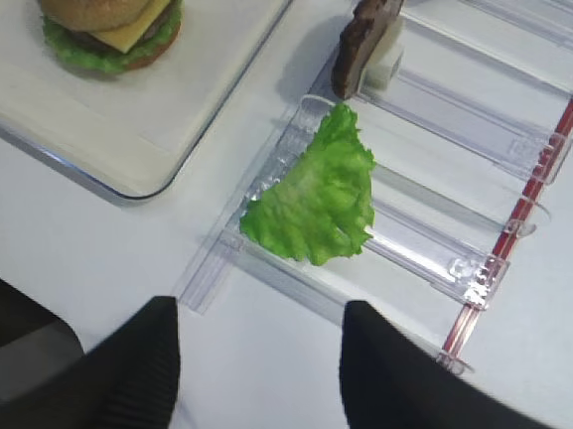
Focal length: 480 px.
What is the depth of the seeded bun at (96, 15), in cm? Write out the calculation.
Real span ≈ 6.3 cm
Opposite edges: (48, 15), (138, 15)
Apparent span = 138 - 48 = 90 px
Depth = focal length × real span / apparent span = 480 × 6.3 / 90 = 33.6 cm
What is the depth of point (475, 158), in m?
0.357
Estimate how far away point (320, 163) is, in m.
0.288
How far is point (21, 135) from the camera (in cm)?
38.4
